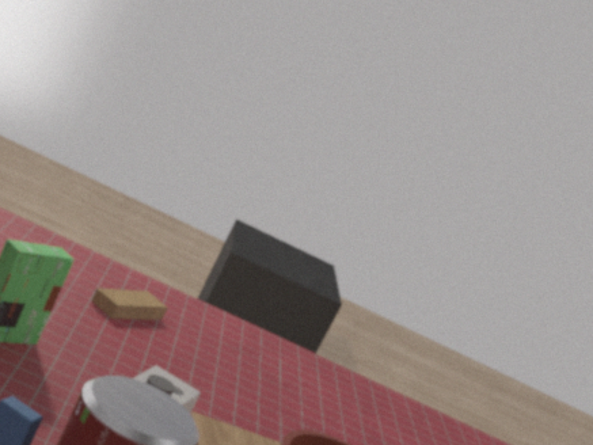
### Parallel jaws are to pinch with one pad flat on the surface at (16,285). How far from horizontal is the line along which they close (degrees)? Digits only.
0

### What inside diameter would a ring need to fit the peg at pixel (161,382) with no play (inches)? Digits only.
0.8

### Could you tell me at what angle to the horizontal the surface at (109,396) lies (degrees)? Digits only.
0

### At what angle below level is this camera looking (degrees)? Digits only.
11

